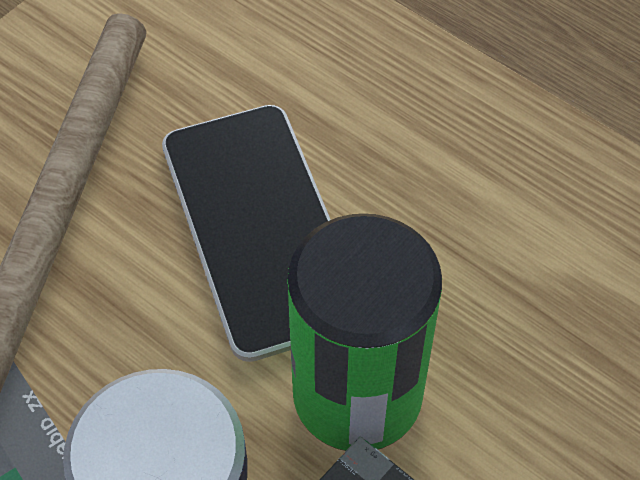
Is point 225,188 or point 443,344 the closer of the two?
point 443,344

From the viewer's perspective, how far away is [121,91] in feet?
2.294

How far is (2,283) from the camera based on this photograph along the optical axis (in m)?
0.617

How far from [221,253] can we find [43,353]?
0.107 metres

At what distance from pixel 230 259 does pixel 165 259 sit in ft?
0.123

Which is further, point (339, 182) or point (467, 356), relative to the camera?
point (339, 182)

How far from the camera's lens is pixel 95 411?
569 millimetres

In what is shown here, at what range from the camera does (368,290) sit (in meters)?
0.504

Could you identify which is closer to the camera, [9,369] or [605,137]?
[9,369]

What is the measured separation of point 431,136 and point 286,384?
0.179 meters

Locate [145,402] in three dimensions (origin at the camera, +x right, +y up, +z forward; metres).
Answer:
(-0.083, -0.077, 0.571)

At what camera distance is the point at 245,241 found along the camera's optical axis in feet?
2.137

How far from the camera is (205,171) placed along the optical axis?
0.676m

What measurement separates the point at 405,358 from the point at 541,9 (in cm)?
158.4

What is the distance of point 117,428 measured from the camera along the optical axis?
1.851 feet

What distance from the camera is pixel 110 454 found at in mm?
557

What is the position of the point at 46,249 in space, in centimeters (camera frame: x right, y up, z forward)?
(-14.5, -0.5, 63.4)
